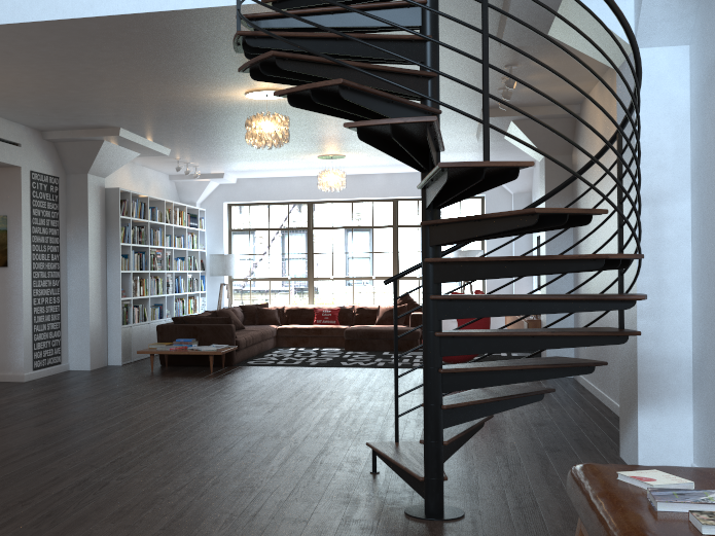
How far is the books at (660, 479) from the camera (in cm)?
332.6
